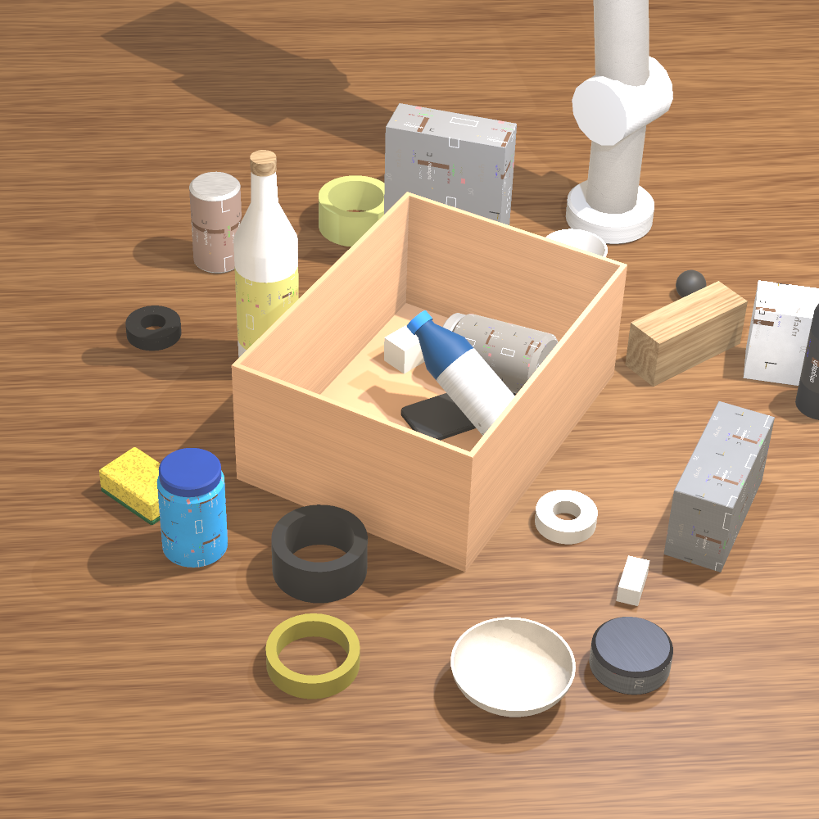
Compute the depth of the sponge near 133,483 in camera coordinates. Spell it out.
two hundred ten centimetres
Compute the depth of the ball near 690,282 in camera coordinates. Spell it out.
two hundred forty-two centimetres
Compute the depth of pixel 51,208 in camera coordinates. Spell it out.
two hundred fifty-eight centimetres
